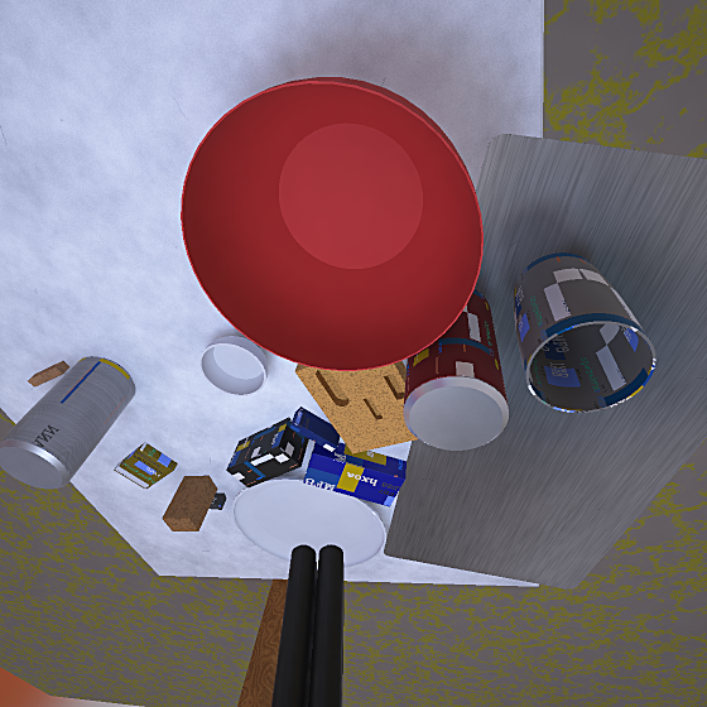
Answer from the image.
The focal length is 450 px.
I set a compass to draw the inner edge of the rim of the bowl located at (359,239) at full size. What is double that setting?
17.2cm
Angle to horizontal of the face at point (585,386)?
89°
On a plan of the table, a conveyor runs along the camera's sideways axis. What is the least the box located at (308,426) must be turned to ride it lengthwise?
35°
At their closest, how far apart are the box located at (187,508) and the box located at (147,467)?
2.0cm
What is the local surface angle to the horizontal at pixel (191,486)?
90°
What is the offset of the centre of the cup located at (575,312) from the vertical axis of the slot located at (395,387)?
15.4cm
